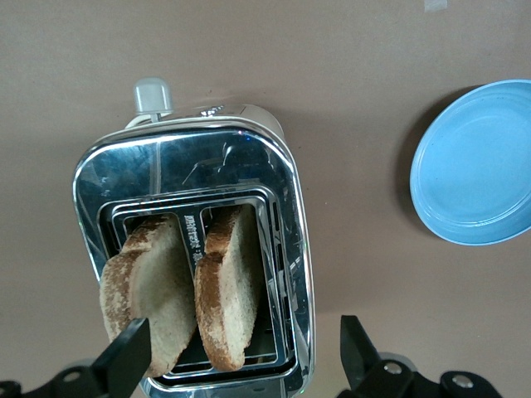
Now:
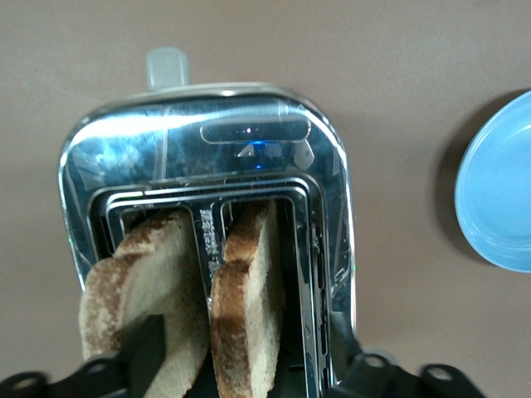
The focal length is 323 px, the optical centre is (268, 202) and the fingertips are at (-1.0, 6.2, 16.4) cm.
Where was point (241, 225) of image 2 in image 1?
[218, 223]
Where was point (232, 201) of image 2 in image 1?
[209, 207]
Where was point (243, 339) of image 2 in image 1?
[219, 310]
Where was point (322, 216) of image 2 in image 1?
[278, 216]
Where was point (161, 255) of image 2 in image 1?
[156, 250]
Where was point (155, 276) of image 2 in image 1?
[153, 266]
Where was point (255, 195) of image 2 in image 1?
[225, 202]
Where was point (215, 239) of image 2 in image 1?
[197, 236]
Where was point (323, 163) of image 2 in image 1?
[276, 177]
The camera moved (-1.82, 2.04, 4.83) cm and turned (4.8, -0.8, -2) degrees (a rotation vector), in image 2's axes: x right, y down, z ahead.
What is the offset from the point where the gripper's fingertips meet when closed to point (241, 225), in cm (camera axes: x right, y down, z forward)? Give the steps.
In image 1: (218, 223)
Lens distortion: small
With the camera's turn undone = (218, 223) rotated by (-4.8, 0.8, 2) degrees = (221, 249)
Disparity in y = 249 − 225 = 24 px
Pixels from centre = 249 − 202 = 47 px
Depth = (focal length × move down − pixels from centre × move ahead) ÷ disparity = (323 × 2.04 − 47 × 4.83) ÷ 24 = (658.92 − 227.01) ÷ 24 = 431.91 ÷ 24 = 18.0 cm
Right of the camera = (x − centre x) × depth ÷ focal length = (241 − 268) × 18.0 ÷ 323 = -1.5 cm
Down from the camera = (y − centre y) × depth ÷ focal length = (225 − 202) × 18.0 ÷ 323 = 1.3 cm
From the fingertips = (right, down, depth) − fingertips = (-1.5, 1.3, 18.0) − (-1.0, 6.2, 16.4) = (-0.5, -4.9, 1.6) cm
Would the fingertips close on that exact spot? no
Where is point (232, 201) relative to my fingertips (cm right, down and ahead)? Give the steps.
In image 1: (209, 207)
Lens distortion: small
With the camera's turn undone = (209, 207) rotated by (-4.8, 0.8, 2) degrees = (213, 232)
Disparity in y = 232 − 201 = 31 px
Pixels from centre = 232 − 202 = 30 px
Depth = (focal length × move down − pixels from centre × move ahead) ÷ disparity = (323 × 2.04 − 30 × 4.83) ÷ 31 = (658.92 − 144.9) ÷ 31 = 514.02 ÷ 31 = 16.6 cm
Right of the camera = (x − centre x) × depth ÷ focal length = (232 − 268) × 16.6 ÷ 323 = -1.9 cm
Down from the camera = (y − centre y) × depth ÷ focal length = (201 − 202) × 16.6 ÷ 323 = -0.1 cm
From the fingertips = (right, down, depth) − fingertips = (-1.9, -0.1, 16.6) − (-1.0, 6.2, 16.4) = (-0.9, -6.3, 0.2) cm
Would the fingertips close on that exact spot? no
